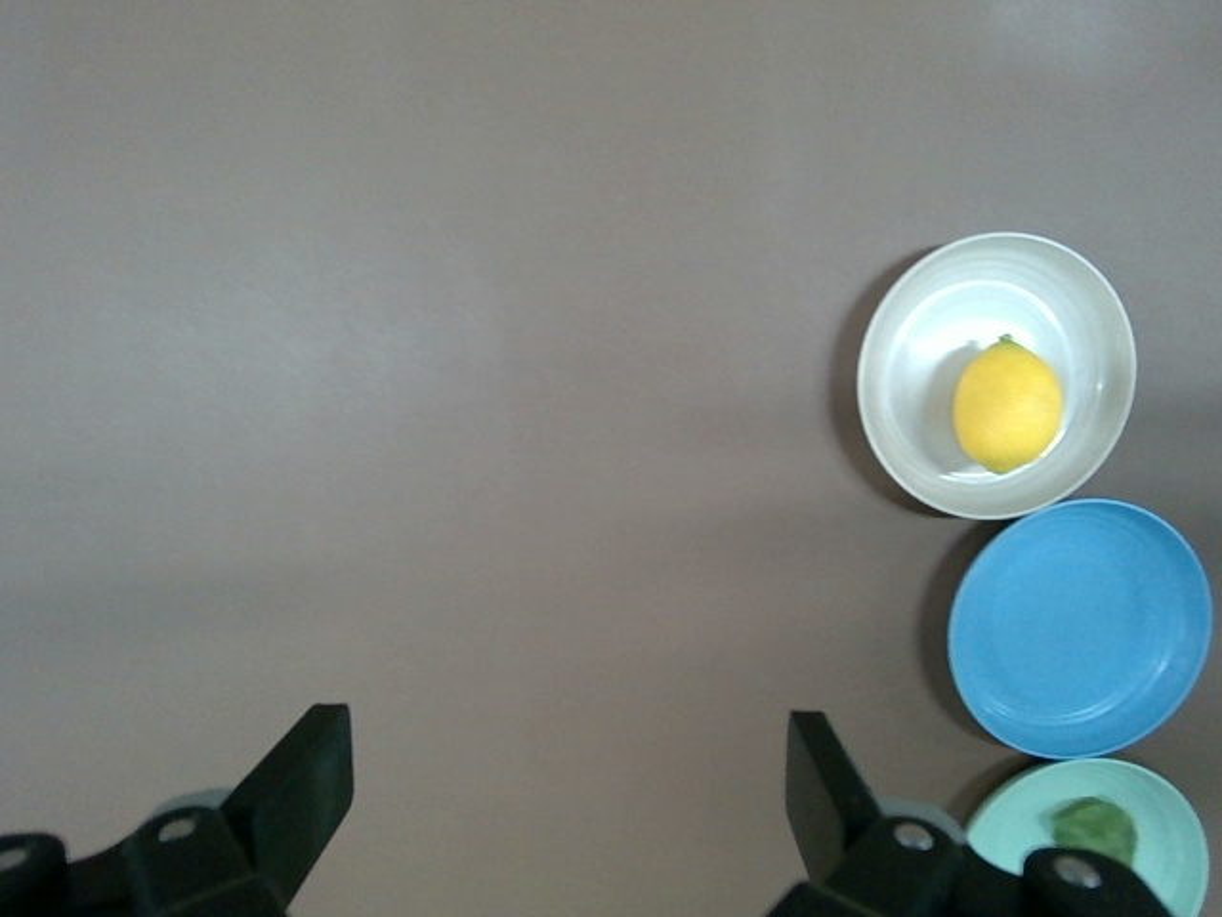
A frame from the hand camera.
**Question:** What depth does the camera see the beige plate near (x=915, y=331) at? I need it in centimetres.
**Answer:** 52 cm

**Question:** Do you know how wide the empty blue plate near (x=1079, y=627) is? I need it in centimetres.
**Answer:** 20 cm

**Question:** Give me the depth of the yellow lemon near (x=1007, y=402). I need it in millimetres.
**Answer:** 474 mm

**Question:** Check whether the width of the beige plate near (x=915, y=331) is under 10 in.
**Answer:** yes

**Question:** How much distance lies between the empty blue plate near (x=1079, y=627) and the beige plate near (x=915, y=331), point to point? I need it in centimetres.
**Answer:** 26 cm

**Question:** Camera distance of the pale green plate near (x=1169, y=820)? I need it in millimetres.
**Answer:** 569 mm

